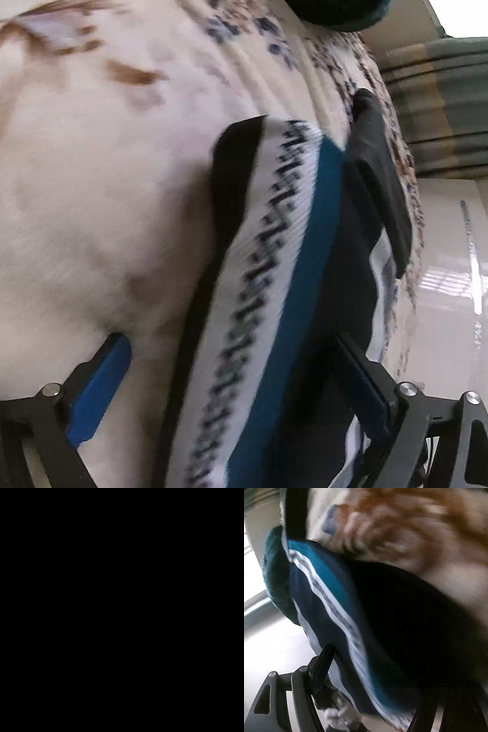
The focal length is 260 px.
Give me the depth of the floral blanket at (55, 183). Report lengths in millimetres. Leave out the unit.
63
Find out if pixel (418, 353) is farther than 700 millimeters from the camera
Yes.
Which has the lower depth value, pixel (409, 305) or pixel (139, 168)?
pixel (139, 168)
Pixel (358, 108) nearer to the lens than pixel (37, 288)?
No.
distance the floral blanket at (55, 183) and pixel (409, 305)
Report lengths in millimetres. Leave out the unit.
778
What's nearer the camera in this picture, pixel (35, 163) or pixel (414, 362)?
pixel (35, 163)
